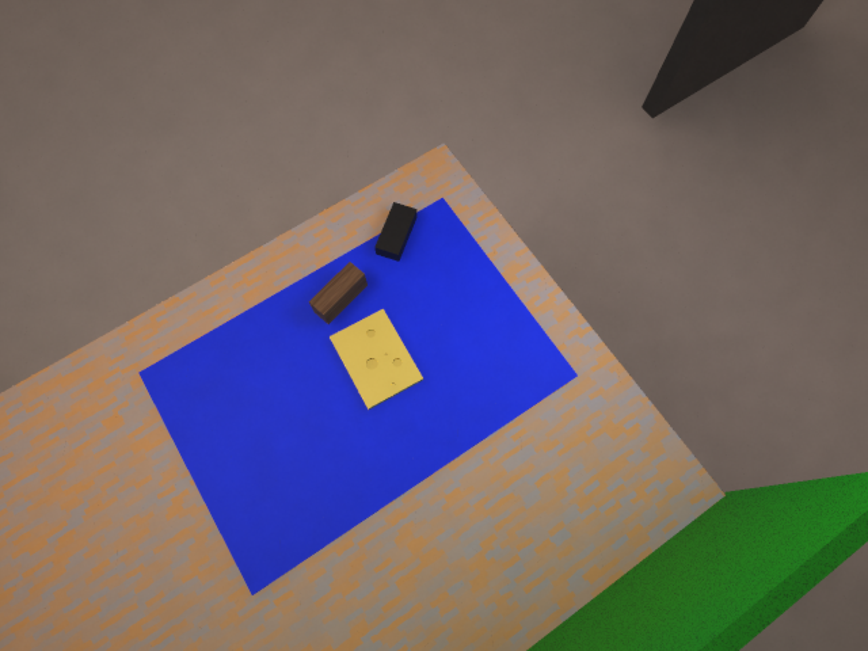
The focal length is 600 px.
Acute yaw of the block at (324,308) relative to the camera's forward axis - 41°
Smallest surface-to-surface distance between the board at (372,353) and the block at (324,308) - 1in
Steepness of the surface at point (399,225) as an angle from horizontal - 0°
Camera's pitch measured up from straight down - 19°
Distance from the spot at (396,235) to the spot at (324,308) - 8in
